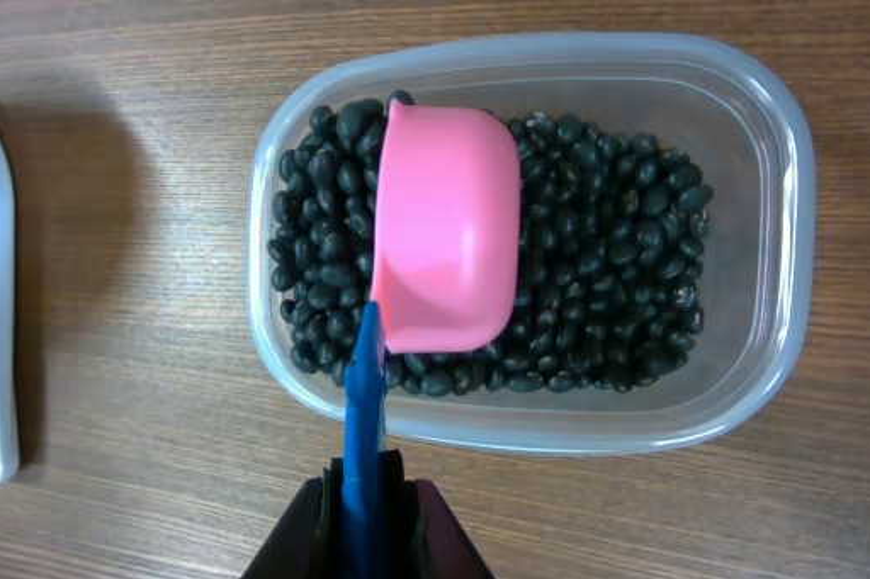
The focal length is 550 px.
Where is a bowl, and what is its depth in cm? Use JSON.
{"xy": [673, 85], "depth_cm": 15.5}
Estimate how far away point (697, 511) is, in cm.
21.3
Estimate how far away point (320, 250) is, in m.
0.178
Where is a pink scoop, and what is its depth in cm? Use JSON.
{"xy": [442, 289], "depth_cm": 13.8}
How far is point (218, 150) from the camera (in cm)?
26.6
